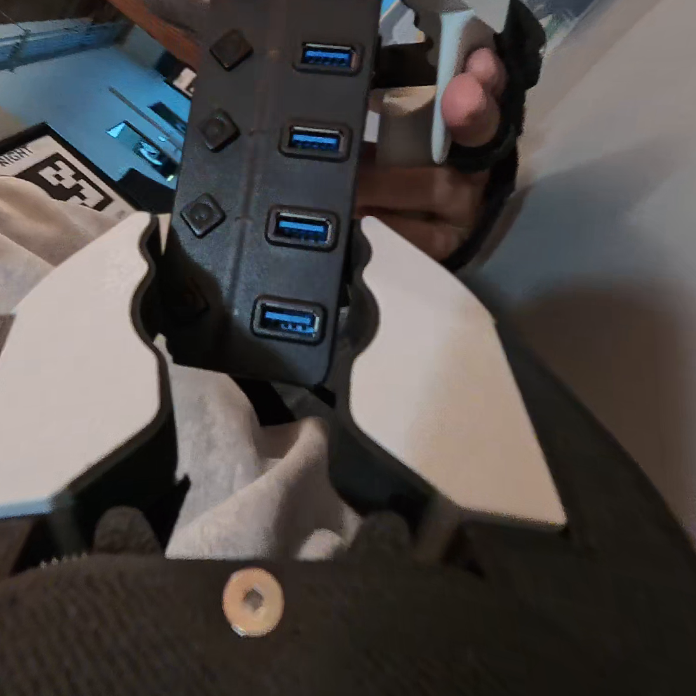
<question>What's the camera's distance to the black hub @ (281, 34)? Use inches. Format: JSON</question>
<answer>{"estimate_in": 4.5}</answer>
<question>Taking depth into account, what's the distance between the surface at (137, 334) and the black hub @ (281, 34)? Use inches. Format: JSON</question>
<answer>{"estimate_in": 3.3}</answer>
<question>Does the surface at (47, 136) appear deeper in the image than the surface at (137, 334)? Format: JSON</question>
<answer>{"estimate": true}</answer>
